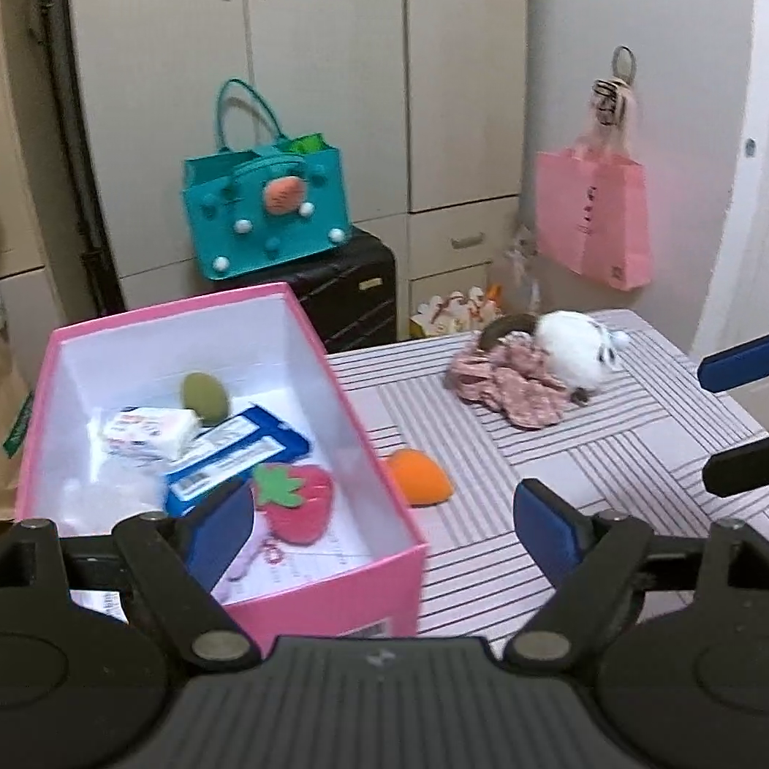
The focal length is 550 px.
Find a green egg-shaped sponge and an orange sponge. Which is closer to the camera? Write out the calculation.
Green egg-shaped sponge: pixel (205, 395), depth ≈ 44.4 cm
Orange sponge: pixel (421, 479), depth ≈ 37.8 cm
Comparison: 37.8 < 44.4
Closer: orange sponge
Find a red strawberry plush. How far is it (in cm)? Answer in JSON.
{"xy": [298, 498], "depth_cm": 34.5}
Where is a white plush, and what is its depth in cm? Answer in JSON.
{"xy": [576, 354], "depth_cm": 46.2}
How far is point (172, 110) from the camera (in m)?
0.934
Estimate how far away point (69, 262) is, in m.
1.169
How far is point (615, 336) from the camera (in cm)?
47.3
